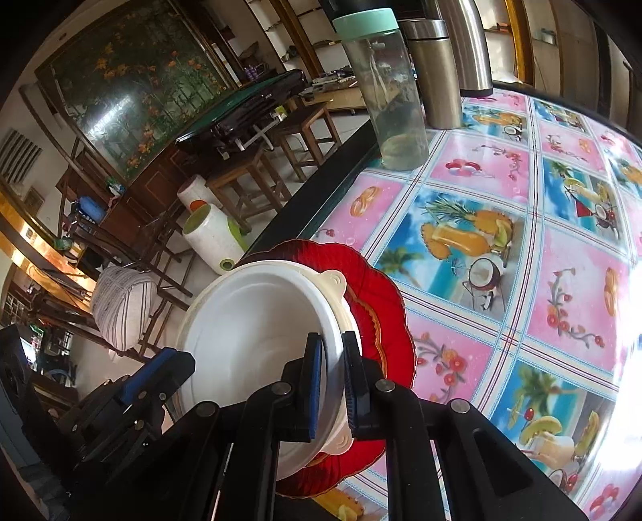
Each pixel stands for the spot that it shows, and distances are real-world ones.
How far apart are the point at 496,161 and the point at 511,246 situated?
0.464ft

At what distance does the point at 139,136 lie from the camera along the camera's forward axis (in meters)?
1.71

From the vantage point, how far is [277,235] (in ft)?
0.97

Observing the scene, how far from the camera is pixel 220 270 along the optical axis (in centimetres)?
143.5

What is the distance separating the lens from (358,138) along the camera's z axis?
360 millimetres

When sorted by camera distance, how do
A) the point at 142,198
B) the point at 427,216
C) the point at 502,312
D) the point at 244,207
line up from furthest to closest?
the point at 142,198 → the point at 244,207 → the point at 427,216 → the point at 502,312

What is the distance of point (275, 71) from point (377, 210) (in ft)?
10.91

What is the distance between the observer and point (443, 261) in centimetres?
20.2

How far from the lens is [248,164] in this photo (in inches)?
47.41

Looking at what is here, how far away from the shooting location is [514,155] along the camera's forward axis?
9.16 inches

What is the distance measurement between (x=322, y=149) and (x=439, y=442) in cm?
194.1

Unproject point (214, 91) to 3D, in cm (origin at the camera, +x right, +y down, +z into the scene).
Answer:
(-138.7, -226.2, 215.7)

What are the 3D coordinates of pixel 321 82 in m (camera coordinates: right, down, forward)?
(-0.072, -2.130, 2.101)

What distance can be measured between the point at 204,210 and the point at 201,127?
0.60 m

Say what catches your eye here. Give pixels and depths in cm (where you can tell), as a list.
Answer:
- red scalloped plate (381, 305): 15.8 cm
- clear bottle (385, 92)
- white bowl (257, 337): 17.0 cm
- worktop (522, 241): 17.9 cm
- steel flask (435, 72)

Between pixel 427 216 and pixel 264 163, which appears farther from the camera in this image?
pixel 264 163

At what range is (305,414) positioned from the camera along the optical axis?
6.9cm

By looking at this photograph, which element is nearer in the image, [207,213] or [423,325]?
[423,325]
